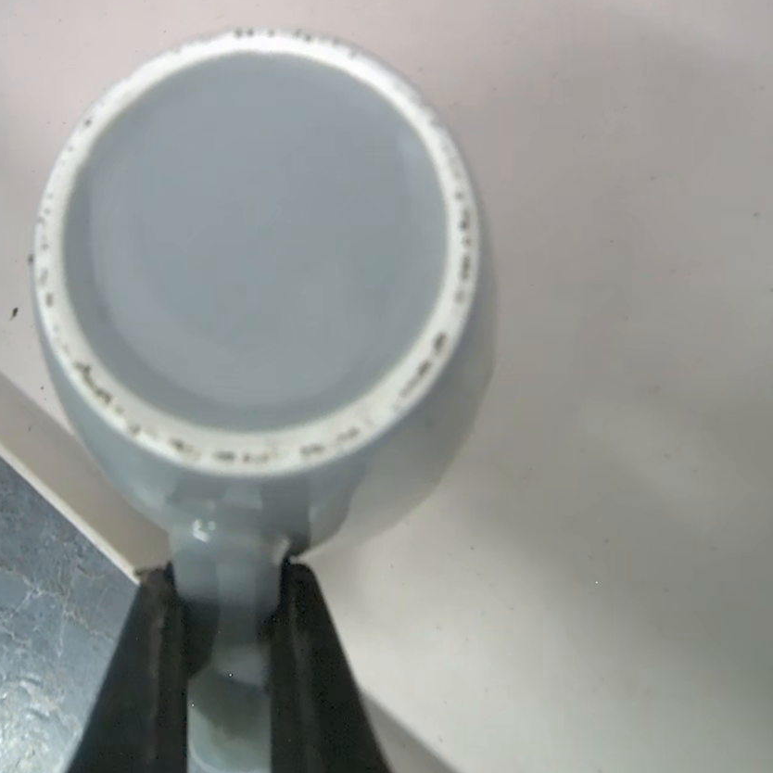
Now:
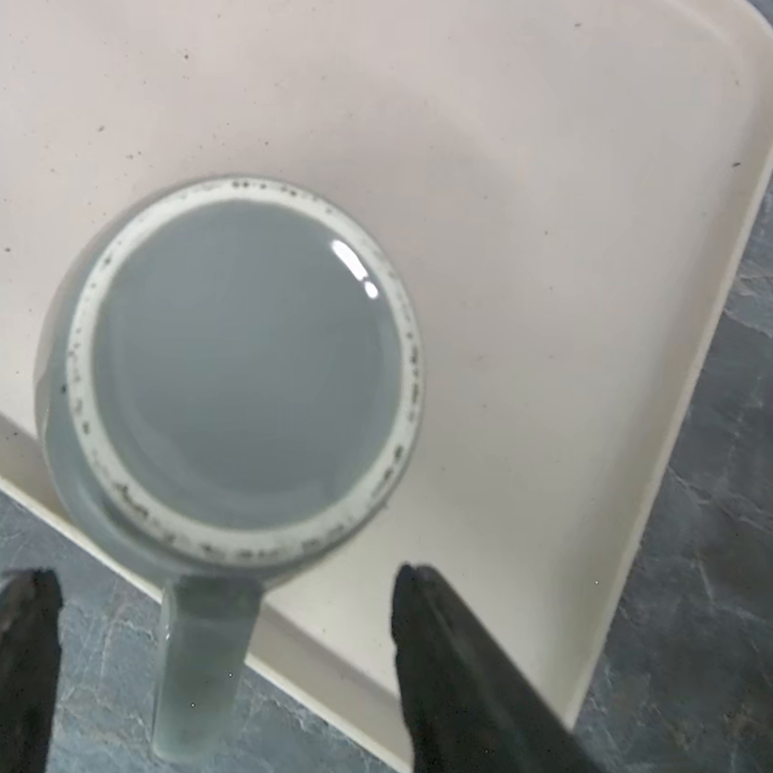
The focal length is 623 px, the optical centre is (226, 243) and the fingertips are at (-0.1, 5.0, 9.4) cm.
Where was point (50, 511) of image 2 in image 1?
[116, 551]
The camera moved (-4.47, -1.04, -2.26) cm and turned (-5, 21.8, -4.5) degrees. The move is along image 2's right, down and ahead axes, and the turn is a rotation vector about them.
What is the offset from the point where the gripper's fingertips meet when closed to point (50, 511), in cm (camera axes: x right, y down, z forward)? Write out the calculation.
Same point in image 1: (116, 551)
Lens distortion: small
Without the rotation = (116, 551) rotated by (5, -21.8, 4.5) degrees = (-176, 508)
Parallax in x = -176 - 50 = -226 px
Pixels from centre = -176 - 226 = -402 px
Depth = (focal length × move right - pixels from centre × move ahead) / parallax = (623 × (-4.47) - (-402) × (-2.26)) / (-226) = (-2784.81 - 908.52) / (-226) = -3693.33 / (-226) = 16.3 cm
Right of the camera ≈ -4.6 cm
Down from the camera ≈ 6.6 cm
Offset = (right, down, depth) - fingertips = (-4.6, 6.6, 16.3) - (-0.1, 5.0, 9.4) = (-4.5, 1.6, 6.9) cm
Between the fingers? no
